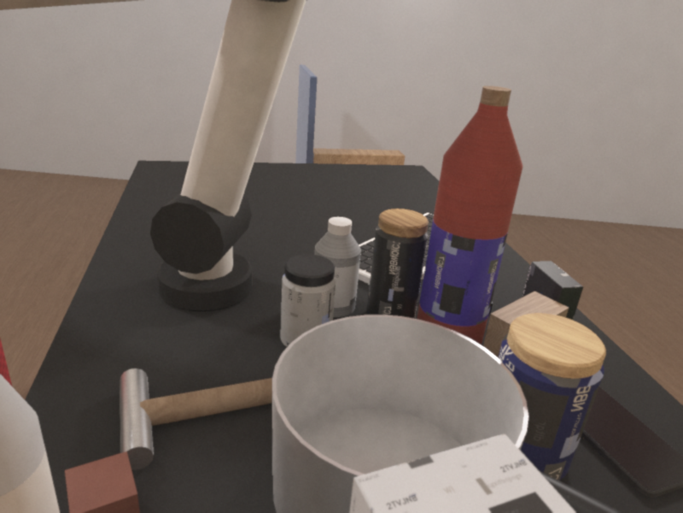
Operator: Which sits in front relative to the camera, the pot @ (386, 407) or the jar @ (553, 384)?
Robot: jar
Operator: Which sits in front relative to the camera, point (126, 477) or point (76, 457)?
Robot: point (126, 477)
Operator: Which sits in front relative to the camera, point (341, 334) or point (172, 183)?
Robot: point (341, 334)
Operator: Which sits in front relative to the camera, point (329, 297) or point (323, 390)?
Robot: point (323, 390)
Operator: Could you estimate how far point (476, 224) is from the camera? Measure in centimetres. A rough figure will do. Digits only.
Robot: 59
